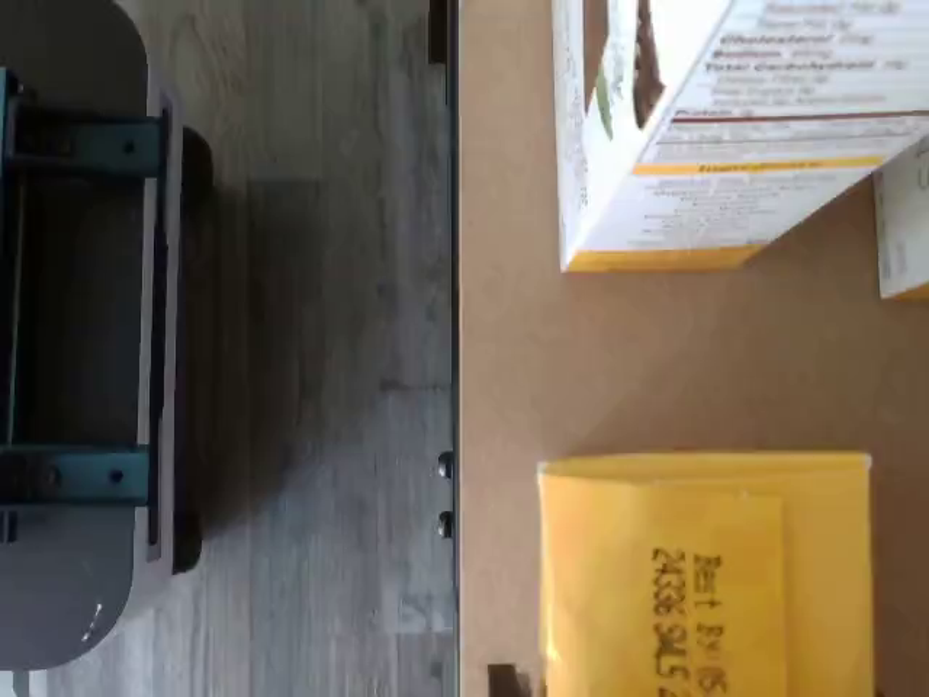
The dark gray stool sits 62.9 centimeters from the camera.
